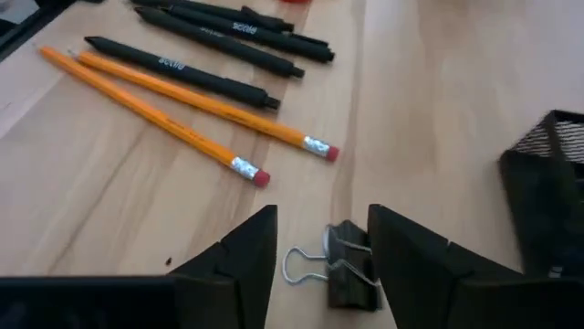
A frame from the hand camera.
If a sideways scanning beam hits the pencil located at column 205, row 145 after the black binder clip located at column 349, row 278, is it travelling toward the left or right?
A. left
B. right
Answer: A.
To grab the black binder clip located at column 349, row 278 from the side while staying clear of the pencil located at column 205, row 145, approach from its left or right side, camera's view?
A. right
B. left
Answer: A.
